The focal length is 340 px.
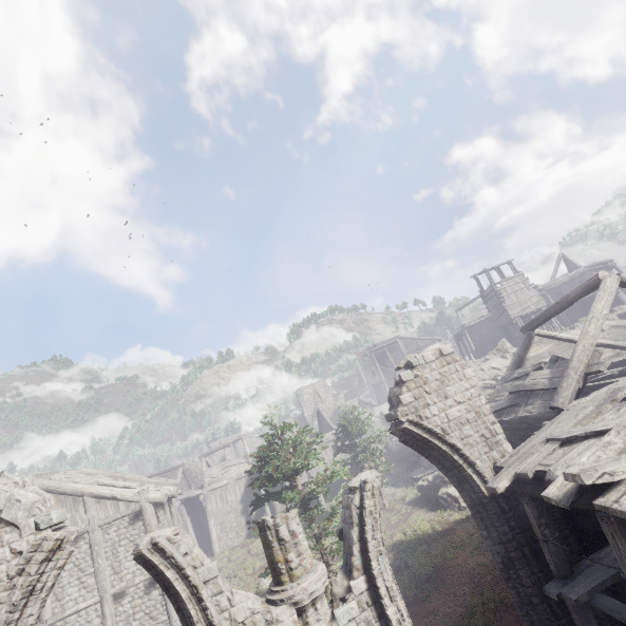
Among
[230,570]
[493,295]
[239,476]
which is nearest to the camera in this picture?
[230,570]

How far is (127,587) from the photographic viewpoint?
14689 mm

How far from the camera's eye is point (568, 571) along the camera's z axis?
7.71m

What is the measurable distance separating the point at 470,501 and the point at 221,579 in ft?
22.0

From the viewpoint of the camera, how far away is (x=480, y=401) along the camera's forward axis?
10.6 m

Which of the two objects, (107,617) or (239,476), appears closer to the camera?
(107,617)

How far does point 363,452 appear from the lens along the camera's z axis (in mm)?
25430

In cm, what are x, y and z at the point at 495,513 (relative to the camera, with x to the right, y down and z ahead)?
(485, 537, 900)

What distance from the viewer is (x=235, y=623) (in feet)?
21.3

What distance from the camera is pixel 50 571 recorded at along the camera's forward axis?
6.30 m

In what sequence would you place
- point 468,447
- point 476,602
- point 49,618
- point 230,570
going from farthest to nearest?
1. point 230,570
2. point 49,618
3. point 476,602
4. point 468,447

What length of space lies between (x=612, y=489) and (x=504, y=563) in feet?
17.9

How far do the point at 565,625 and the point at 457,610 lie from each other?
475 centimetres

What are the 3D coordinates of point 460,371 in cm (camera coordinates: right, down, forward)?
(471, 190, 1087)

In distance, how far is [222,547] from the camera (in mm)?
29726

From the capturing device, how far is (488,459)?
980 centimetres

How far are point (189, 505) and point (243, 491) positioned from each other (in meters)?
6.07

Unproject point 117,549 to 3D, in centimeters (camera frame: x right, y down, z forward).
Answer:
(-911, 1107, 1528)

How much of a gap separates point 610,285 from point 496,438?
612cm

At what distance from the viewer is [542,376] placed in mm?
11478

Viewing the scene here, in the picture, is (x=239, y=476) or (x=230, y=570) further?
(x=239, y=476)

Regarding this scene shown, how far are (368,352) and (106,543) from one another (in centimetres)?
4300
